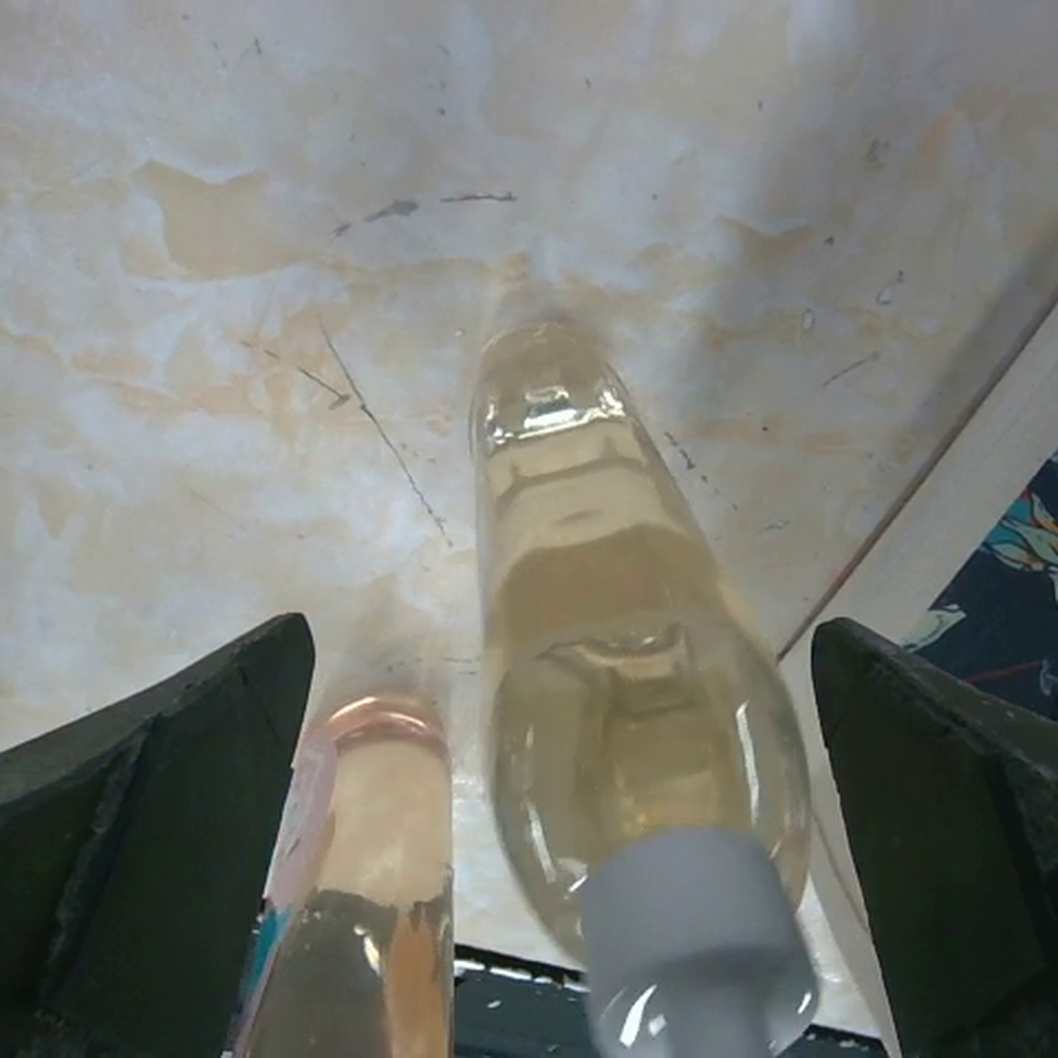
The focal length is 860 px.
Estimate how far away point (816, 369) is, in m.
0.260
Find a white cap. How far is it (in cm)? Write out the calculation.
Pixel: (702, 970)
Opposite edges: (585, 942), (803, 942)
Size in pixels = 803 - 585 = 218 px
True size ≈ 2.7 cm
Depth = focal length · true size / size in pixels = 860 · 2.7 / 218 = 10.7 cm
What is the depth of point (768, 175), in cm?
23.2
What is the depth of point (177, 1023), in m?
0.100
